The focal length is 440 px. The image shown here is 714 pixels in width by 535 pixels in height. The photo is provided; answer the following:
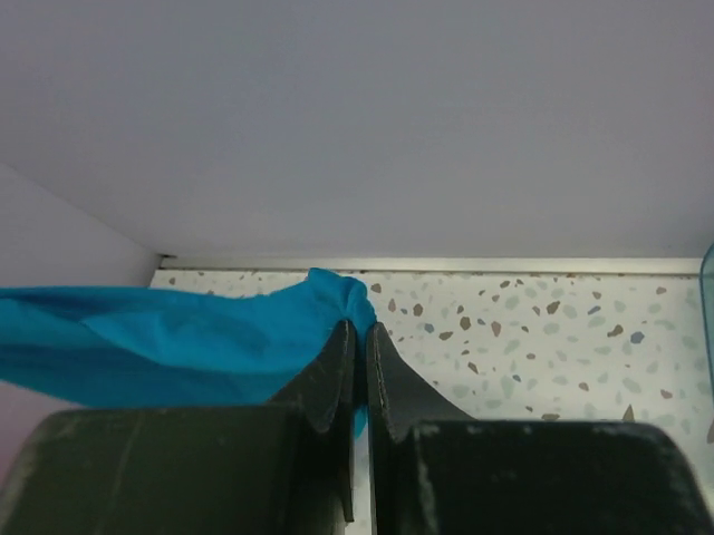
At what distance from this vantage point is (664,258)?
1.695 feet

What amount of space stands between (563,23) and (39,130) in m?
0.610

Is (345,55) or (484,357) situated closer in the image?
(345,55)

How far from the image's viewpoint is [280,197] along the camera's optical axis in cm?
58.3

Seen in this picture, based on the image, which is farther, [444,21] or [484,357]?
[484,357]

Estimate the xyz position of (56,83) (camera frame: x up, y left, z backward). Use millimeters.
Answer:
(203, 329, -460)

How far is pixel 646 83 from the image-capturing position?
0.321 metres

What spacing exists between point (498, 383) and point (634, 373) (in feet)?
0.485

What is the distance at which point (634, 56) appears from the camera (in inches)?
11.96

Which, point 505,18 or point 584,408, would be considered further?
point 584,408

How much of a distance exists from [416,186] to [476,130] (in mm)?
113

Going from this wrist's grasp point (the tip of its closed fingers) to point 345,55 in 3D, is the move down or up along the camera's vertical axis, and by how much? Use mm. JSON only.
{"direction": "up", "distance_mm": 195}

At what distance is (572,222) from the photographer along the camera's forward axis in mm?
499

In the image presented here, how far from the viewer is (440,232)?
583 mm

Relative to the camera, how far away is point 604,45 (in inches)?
11.86

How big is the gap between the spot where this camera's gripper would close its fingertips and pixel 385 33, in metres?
0.268

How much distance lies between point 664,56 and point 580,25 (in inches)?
2.54

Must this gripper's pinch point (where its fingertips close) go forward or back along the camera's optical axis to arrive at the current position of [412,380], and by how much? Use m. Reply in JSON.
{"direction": "back", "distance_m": 0.058}

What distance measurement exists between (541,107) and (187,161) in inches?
16.26

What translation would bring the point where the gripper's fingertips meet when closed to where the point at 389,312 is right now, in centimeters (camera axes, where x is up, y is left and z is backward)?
(-3.7, -3.6, -48.8)

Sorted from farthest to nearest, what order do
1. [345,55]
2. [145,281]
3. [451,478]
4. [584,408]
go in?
[145,281]
[584,408]
[345,55]
[451,478]

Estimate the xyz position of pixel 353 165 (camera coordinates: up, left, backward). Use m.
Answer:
(0.121, 0.014, -0.486)

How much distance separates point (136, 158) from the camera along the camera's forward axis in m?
0.567

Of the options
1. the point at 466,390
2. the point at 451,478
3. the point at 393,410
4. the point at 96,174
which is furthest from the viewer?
the point at 96,174

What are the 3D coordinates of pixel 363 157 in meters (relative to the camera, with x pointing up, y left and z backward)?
(0.125, 0.003, -0.470)

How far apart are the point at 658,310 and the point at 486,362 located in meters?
0.204

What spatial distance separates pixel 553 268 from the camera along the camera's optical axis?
0.568 m
